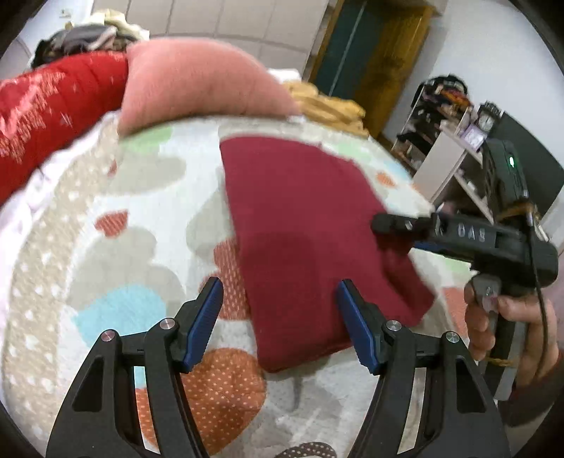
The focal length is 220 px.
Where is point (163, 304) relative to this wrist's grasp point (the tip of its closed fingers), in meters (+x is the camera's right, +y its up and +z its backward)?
(-0.096, -0.026, -0.024)

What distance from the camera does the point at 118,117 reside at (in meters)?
0.32

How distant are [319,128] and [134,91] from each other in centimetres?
44.3

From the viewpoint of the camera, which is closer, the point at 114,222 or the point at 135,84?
the point at 114,222

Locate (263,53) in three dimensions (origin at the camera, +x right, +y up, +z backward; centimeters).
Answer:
(-13.3, 151.4, -140.9)

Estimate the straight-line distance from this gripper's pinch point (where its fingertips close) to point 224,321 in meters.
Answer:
0.06

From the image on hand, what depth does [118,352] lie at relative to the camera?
56mm

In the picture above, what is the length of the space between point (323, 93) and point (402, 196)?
2.93 metres

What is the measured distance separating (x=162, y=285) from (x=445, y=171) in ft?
5.77

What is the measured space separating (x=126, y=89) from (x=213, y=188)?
0.29 meters

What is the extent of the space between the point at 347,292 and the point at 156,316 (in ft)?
0.48

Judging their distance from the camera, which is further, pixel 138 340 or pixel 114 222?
pixel 114 222

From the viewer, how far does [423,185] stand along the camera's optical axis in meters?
1.43

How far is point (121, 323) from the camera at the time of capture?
0.13 m

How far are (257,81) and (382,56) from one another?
277.9 cm

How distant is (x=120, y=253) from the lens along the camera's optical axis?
17.1cm

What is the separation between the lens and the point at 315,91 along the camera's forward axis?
0.54 metres

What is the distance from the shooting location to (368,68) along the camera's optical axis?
219.2 cm

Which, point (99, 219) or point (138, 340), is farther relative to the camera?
point (99, 219)

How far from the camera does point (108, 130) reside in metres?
0.29

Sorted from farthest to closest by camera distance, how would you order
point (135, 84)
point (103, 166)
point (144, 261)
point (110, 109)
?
point (110, 109), point (135, 84), point (103, 166), point (144, 261)

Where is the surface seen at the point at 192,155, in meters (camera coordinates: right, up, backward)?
(-0.131, 0.113, -0.298)

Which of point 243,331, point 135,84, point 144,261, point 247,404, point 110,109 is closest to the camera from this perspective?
point 247,404

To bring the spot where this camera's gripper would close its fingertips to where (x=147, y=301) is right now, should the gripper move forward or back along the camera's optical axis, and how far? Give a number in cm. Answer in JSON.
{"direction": "forward", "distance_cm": 2.1}

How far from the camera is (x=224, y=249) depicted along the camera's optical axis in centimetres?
20.5

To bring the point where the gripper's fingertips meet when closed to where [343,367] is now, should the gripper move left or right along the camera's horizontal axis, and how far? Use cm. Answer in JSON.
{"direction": "right", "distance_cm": 5.4}

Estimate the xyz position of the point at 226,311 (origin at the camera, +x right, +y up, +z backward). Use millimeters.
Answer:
(-42, -64, -160)
